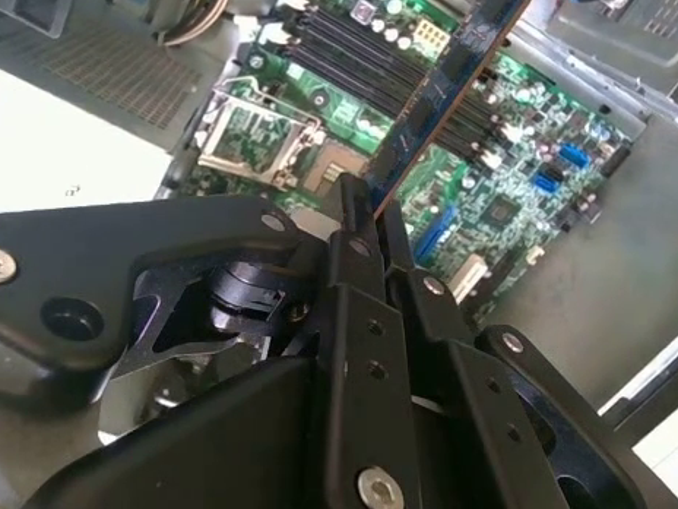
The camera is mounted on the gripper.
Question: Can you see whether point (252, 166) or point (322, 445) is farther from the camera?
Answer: point (252, 166)

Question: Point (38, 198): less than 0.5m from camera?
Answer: yes

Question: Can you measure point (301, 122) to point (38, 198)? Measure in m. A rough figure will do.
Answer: 0.17m

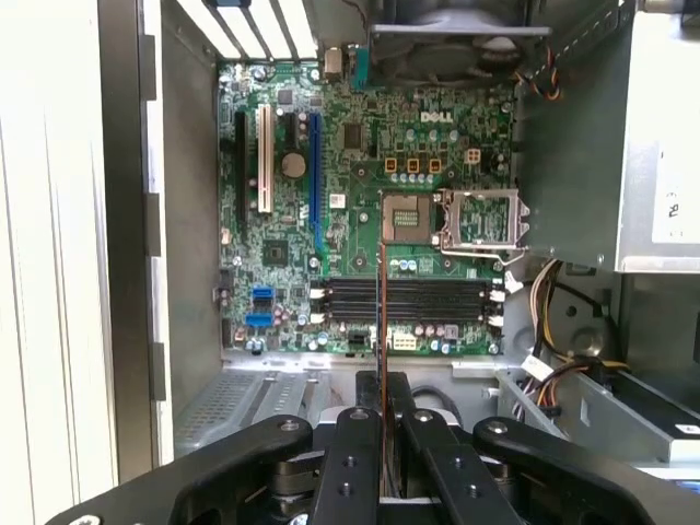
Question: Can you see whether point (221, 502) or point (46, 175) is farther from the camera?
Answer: point (46, 175)

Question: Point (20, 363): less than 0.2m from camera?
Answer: no

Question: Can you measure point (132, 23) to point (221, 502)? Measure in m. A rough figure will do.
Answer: 0.21m

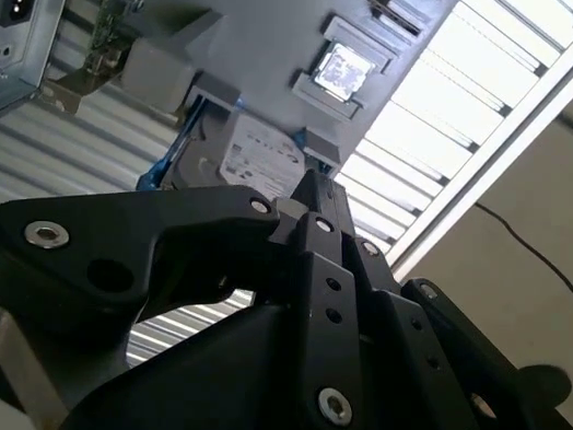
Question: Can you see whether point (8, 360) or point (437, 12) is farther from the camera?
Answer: point (437, 12)

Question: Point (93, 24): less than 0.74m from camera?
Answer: yes

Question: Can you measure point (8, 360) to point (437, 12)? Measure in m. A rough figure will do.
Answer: 0.33m

